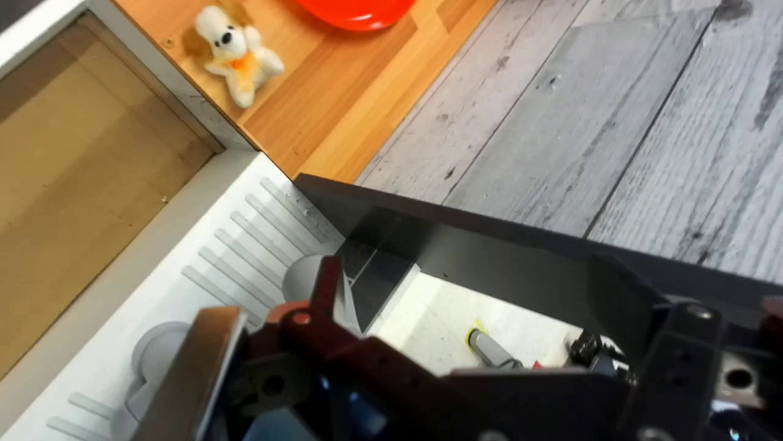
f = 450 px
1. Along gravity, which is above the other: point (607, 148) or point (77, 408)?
point (607, 148)
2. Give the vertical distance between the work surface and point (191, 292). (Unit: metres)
about 0.000 m
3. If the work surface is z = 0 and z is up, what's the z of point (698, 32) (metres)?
about 0.223 m
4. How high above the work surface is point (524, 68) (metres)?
about 0.101 m
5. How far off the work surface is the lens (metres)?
about 0.360 m
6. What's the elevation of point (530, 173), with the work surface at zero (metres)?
about 0.173 m
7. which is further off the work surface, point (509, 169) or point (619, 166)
point (619, 166)
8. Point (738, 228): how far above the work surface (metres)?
about 0.292 m
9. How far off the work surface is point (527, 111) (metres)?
about 0.135 m
